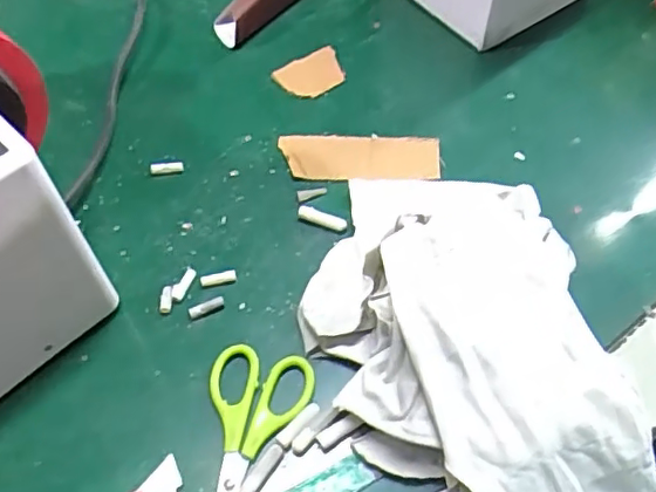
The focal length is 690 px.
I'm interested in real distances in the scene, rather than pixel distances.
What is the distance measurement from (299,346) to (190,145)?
18.4 cm

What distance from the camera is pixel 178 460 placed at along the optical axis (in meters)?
0.381

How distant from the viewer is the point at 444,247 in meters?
0.373

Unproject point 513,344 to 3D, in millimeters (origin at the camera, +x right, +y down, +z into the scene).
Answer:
(96, 51, 355)

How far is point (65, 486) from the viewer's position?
37.0cm

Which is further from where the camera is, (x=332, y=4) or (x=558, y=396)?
(x=332, y=4)

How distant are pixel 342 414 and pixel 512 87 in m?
0.295

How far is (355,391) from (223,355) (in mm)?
87

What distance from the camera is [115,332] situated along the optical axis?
0.429 meters

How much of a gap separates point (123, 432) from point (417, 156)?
266 mm

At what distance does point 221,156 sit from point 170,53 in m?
0.131

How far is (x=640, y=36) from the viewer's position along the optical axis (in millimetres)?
606

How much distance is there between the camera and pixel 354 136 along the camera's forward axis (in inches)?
20.09

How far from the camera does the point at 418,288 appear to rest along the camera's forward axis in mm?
369

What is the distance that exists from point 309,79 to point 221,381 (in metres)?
0.257

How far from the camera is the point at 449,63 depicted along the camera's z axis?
1.822 ft

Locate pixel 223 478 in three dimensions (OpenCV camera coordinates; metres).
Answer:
(-0.057, 0.127, 0.374)

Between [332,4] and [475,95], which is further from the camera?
[332,4]

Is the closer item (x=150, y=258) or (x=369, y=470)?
(x=369, y=470)

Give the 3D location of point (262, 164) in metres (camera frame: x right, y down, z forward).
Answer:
(-0.047, -0.059, 0.501)

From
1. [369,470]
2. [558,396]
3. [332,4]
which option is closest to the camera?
[558,396]

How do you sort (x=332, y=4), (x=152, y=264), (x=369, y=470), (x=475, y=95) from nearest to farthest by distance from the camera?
(x=369, y=470) → (x=152, y=264) → (x=475, y=95) → (x=332, y=4)

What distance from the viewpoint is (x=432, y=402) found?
0.355 metres
